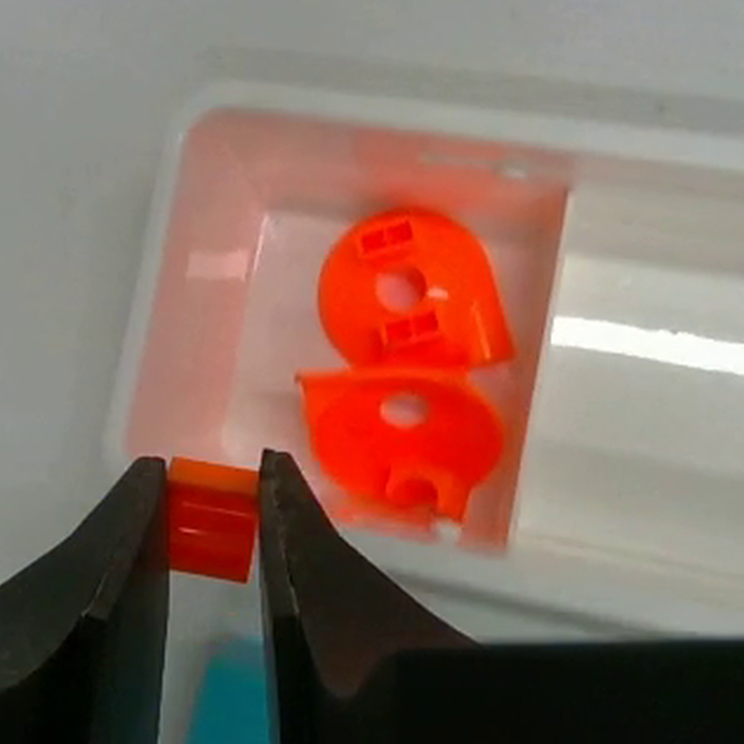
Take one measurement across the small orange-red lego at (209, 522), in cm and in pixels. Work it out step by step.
Actual size ≈ 1.7 cm
Edges: (203, 576), (217, 464)
Apparent size = √((217 − 203)² + (576 − 464)²) = 113 px
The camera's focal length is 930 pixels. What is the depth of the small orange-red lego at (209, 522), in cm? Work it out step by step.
Depth = focal length × actual size ÷ apparent size = 930 × 1.7 ÷ 113 = 14.0 cm
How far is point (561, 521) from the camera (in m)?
0.24
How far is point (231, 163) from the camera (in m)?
0.23
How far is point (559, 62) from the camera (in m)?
0.25
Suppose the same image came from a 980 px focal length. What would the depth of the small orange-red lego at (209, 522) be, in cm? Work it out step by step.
Depth = focal length × actual size ÷ apparent size = 980 × 1.7 ÷ 113 = 14.7 cm
